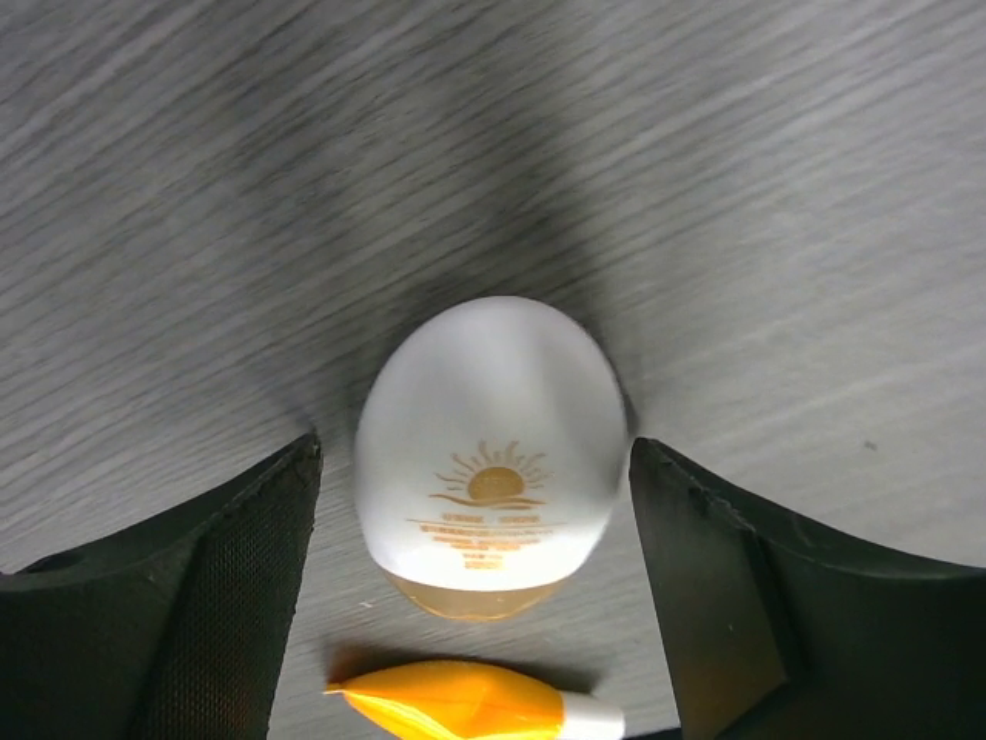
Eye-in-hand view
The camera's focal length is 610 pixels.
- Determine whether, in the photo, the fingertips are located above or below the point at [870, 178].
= Below
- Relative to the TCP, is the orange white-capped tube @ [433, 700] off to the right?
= No
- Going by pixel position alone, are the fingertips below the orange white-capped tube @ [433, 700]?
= No
